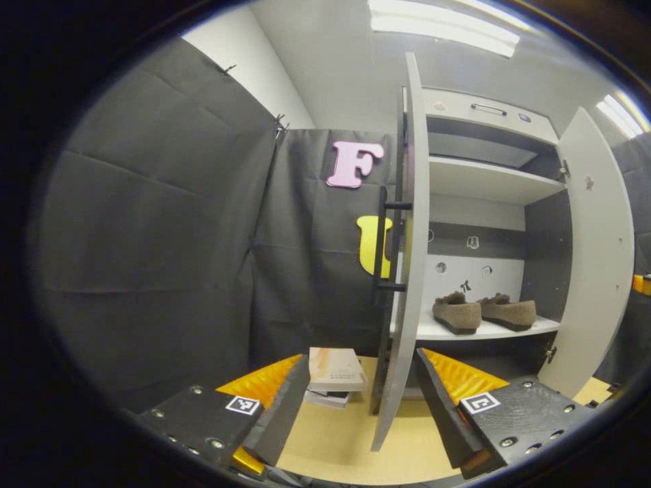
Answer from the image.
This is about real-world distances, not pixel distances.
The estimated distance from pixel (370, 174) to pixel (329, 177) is 21.4 cm.
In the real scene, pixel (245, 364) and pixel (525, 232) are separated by 151.3 cm, point to point.
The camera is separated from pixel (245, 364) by 96.4 cm.
